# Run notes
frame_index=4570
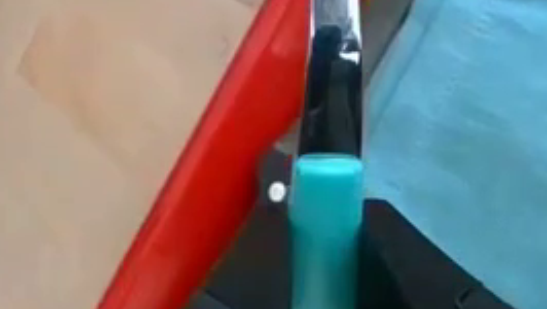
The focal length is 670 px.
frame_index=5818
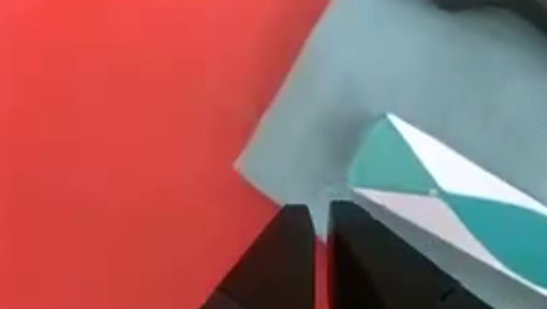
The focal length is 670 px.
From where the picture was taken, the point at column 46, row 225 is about 14 cm away.
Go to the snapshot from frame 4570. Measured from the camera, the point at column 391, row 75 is 19 cm away.
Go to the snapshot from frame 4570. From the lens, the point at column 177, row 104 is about 24 cm away.
